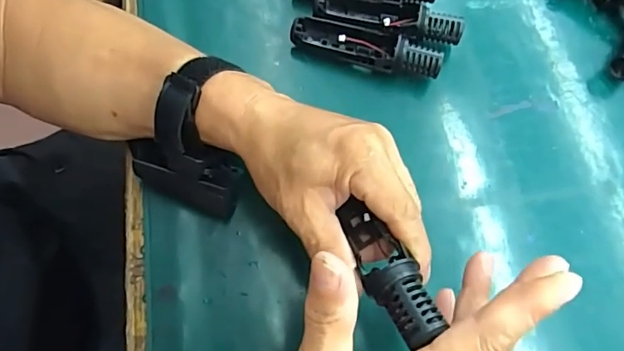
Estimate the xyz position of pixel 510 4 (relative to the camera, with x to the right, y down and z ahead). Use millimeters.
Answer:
(180, -155, 420)

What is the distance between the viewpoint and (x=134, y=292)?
1.071ft

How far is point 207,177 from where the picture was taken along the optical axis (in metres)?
0.32

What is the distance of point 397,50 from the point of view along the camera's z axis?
364mm

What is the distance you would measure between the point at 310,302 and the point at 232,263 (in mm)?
127

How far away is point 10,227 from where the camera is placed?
0.44 meters

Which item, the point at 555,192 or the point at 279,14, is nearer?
the point at 555,192

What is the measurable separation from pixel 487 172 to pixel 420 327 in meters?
0.18

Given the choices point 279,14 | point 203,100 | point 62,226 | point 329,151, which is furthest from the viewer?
point 62,226

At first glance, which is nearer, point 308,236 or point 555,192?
point 308,236

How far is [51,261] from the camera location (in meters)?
0.46

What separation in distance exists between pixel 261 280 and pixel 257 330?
33 millimetres

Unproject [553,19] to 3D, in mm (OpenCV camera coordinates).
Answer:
(219, -142, 421)

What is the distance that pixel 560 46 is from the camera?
41.0 cm

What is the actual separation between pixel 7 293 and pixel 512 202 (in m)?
0.42

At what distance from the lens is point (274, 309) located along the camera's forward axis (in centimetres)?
32.5

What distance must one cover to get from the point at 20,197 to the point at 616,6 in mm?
592

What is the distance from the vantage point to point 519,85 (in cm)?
38.8

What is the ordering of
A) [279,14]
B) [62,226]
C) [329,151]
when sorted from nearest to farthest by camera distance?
[329,151], [279,14], [62,226]

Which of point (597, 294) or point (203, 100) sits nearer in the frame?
point (203, 100)

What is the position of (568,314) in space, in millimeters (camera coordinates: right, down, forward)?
(184, 99, 335)

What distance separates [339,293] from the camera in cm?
21.5

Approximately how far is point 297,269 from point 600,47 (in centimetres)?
33.8
